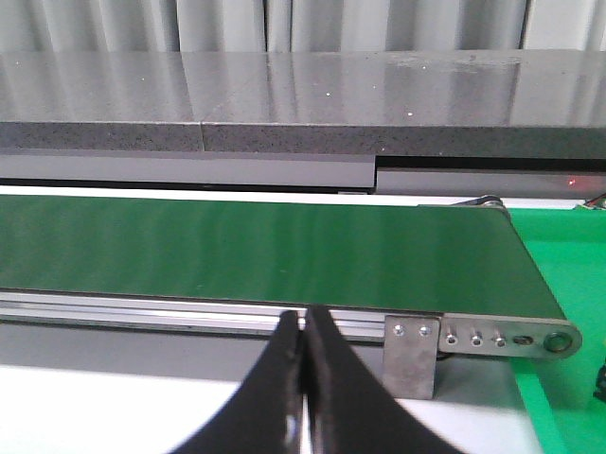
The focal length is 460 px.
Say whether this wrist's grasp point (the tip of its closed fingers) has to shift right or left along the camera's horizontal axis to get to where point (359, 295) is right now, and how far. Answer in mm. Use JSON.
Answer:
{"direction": "right", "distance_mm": 34}

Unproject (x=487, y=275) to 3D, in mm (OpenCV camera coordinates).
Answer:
(124, 40, 319)

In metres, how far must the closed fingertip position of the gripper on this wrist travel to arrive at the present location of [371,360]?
0.218

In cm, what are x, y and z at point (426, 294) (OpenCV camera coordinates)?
(7.8, 5.0, 30.2)

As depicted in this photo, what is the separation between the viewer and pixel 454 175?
0.581m

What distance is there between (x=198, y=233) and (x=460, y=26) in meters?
0.887

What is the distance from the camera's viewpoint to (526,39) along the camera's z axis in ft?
3.275

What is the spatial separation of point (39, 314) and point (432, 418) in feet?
0.903

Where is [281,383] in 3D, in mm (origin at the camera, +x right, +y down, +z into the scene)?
(-4, 29, 80)

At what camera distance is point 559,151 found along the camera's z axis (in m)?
0.537

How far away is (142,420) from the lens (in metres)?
0.309

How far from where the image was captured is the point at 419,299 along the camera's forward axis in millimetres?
298

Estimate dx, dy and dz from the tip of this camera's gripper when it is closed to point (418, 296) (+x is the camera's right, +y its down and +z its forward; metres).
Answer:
(0.072, 0.020, 0.183)

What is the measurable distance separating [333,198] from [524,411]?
347mm

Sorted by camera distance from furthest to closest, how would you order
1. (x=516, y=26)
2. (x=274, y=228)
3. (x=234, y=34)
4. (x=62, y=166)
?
1. (x=234, y=34)
2. (x=516, y=26)
3. (x=62, y=166)
4. (x=274, y=228)

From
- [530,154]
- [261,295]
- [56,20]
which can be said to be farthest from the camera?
[56,20]

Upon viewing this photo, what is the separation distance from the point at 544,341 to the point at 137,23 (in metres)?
1.190

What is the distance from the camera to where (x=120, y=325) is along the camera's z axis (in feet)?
1.083

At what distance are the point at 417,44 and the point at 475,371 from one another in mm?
889

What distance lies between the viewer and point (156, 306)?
12.40 inches

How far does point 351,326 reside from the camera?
299mm

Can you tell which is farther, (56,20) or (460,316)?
(56,20)

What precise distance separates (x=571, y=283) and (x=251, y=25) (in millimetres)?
909

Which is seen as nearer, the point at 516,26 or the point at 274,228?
the point at 274,228

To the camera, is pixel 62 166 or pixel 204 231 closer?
pixel 204 231

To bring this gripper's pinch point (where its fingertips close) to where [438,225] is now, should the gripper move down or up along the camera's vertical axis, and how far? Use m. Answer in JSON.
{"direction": "up", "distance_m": 0.025}

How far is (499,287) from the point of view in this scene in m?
0.306
